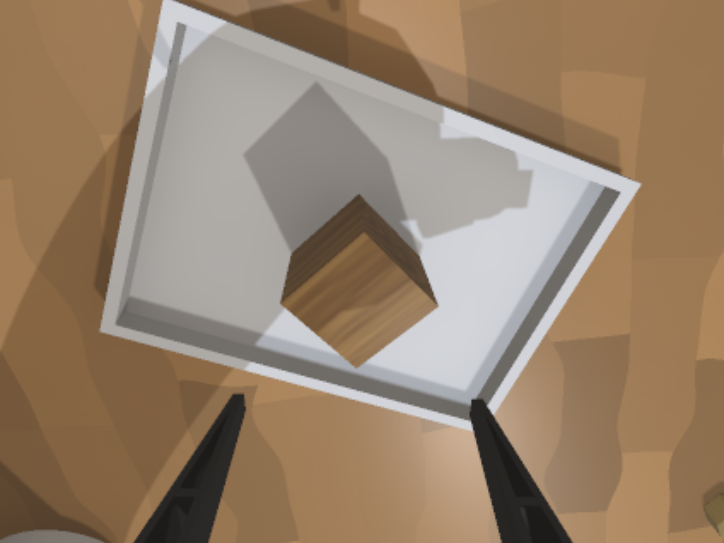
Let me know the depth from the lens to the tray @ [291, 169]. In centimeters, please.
about 15.6 cm
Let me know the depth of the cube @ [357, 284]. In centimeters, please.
about 13.9 cm
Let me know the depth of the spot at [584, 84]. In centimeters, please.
about 14.9 cm
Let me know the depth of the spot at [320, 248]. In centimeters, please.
about 15.0 cm
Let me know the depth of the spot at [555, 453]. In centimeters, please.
about 23.8 cm
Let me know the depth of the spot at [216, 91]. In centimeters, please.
about 14.1 cm
